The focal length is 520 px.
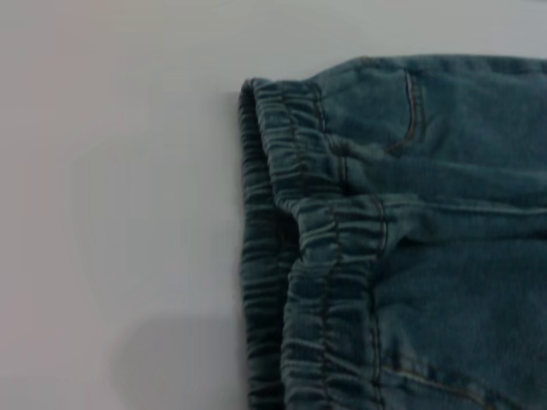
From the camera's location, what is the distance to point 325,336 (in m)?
0.245

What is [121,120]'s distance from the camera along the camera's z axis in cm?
34.3

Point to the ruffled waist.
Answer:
[298, 257]

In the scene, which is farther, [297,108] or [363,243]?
[297,108]

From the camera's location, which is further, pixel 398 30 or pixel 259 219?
pixel 398 30

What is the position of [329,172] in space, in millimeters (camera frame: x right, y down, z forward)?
(38, -22, 322)

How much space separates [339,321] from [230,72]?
0.218 meters

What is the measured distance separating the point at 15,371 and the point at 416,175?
0.806 feet

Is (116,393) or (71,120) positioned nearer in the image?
(116,393)

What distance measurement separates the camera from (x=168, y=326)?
0.266 meters

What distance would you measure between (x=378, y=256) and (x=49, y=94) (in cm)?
23.9

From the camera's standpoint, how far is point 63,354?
250 mm

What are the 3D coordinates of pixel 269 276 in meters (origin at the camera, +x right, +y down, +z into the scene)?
(0.001, 0.038, 0.287)

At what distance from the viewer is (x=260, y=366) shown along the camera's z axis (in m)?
0.255

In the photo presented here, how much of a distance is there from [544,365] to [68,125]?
306 millimetres

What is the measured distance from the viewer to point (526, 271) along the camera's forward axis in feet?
0.963

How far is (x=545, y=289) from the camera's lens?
0.288 m

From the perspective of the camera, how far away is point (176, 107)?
0.358 metres
